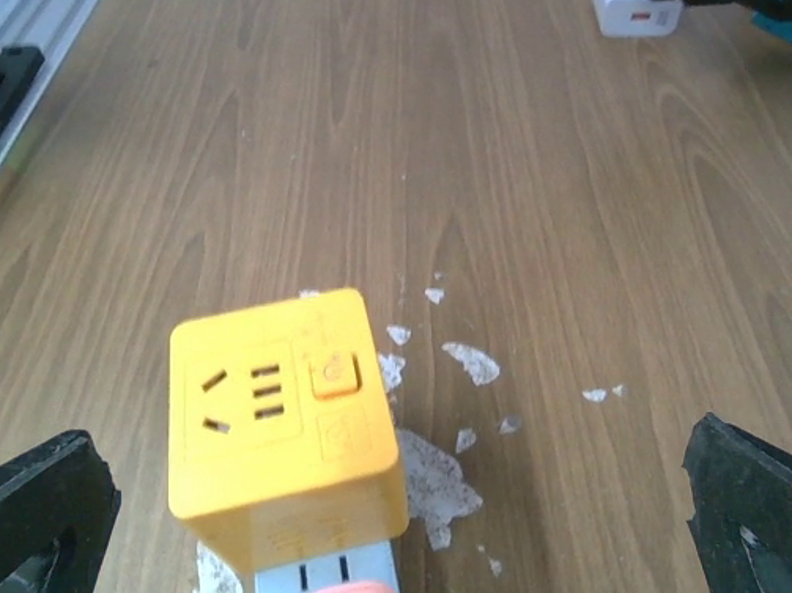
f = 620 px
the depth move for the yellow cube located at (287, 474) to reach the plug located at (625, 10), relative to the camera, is farther
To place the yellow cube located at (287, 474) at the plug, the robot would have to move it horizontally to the right in the image.
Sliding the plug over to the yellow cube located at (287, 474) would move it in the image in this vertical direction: down.
